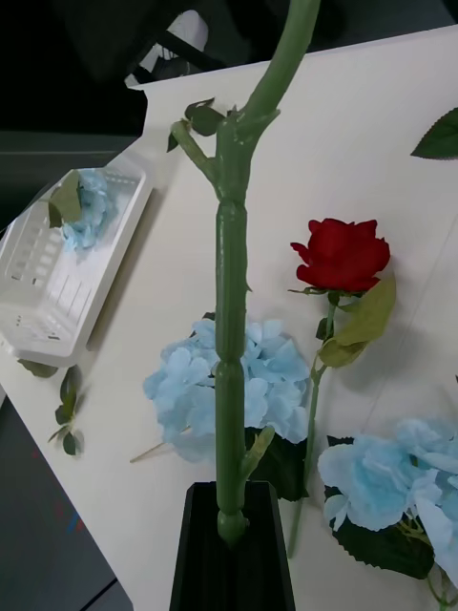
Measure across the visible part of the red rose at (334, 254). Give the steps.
Physical span ≈ 7.7 cm
Opposite edges: (298, 254), (389, 256)
Span in pixels = √((389 − 298)² + (256 − 254)²) = 91 px
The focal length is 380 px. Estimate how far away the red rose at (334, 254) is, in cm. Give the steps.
Distance from the camera = focal length × physical span / span in pixels = 380 × 7.7 / 91 = 32.2 cm
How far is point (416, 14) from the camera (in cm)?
126.5
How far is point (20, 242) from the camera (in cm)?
74.2
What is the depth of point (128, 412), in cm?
54.0
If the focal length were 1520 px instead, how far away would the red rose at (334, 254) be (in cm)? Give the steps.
Distance from the camera = focal length × physical span / span in pixels = 1520 × 7.7 / 91 = 128.6 cm
